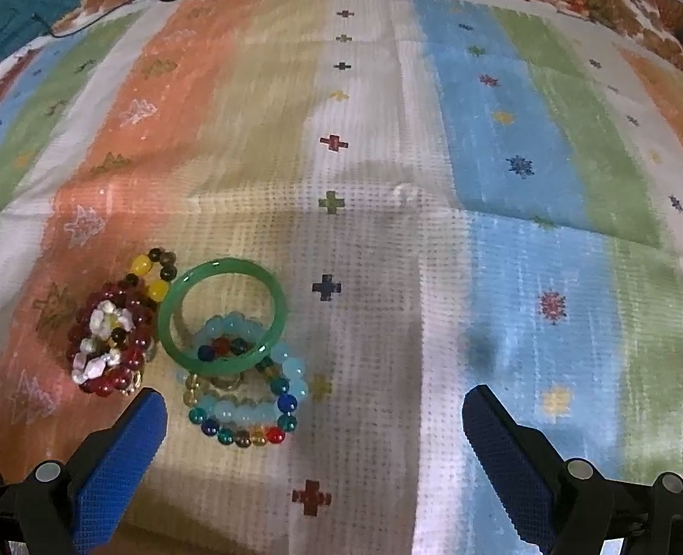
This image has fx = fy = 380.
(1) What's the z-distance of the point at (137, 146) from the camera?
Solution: The depth is 0.274 meters.
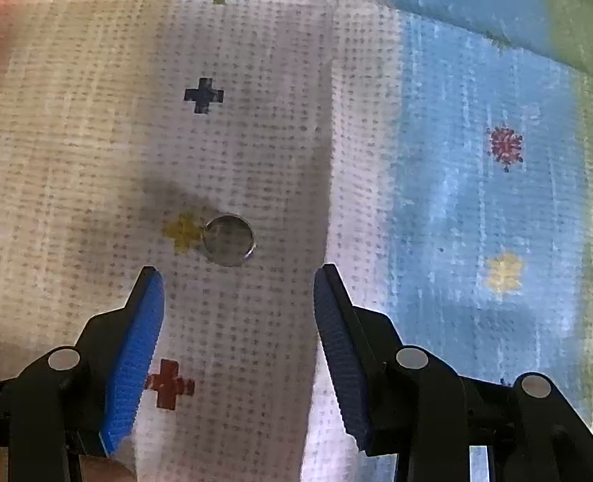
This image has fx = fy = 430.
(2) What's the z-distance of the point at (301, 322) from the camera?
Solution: The depth is 0.155 meters.
